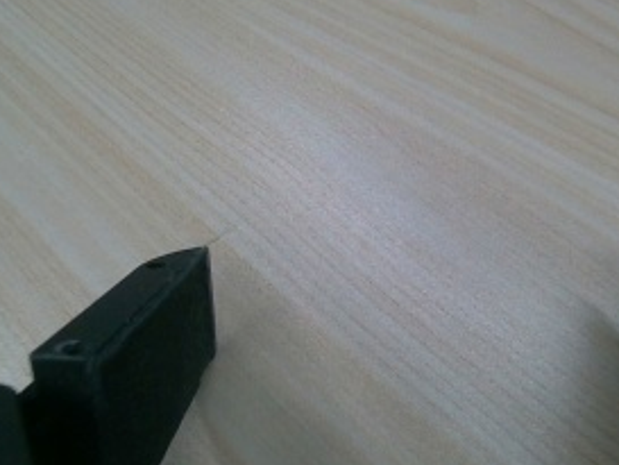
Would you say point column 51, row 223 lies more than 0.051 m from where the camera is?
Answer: Yes
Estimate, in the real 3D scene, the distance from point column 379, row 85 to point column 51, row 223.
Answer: 0.090 m
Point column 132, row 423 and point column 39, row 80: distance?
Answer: 0.121 m
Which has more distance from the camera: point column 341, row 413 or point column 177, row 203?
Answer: Point column 177, row 203
